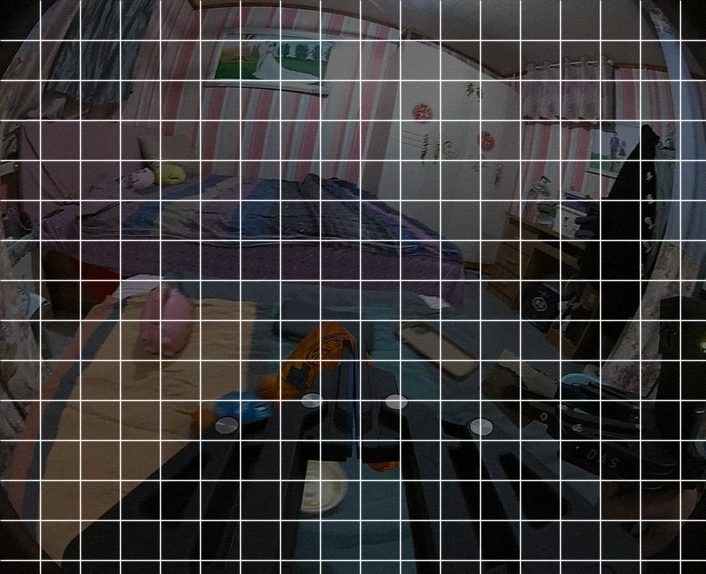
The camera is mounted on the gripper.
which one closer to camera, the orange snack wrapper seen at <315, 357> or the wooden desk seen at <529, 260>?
The orange snack wrapper.

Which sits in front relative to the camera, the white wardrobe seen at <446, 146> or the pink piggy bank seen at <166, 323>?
The pink piggy bank.

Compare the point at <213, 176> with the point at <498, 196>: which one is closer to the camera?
The point at <213, 176>.

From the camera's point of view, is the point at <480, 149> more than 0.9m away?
Yep.

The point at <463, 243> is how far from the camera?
2.62m.

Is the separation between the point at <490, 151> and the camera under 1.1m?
Nope.

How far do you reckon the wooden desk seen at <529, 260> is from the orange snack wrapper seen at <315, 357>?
2.19m.

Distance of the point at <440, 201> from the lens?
2.39m.

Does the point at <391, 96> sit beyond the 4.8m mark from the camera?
Nope.

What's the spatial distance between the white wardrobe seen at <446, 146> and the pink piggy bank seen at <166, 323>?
2.55m.

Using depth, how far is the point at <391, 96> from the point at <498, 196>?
1.49m.

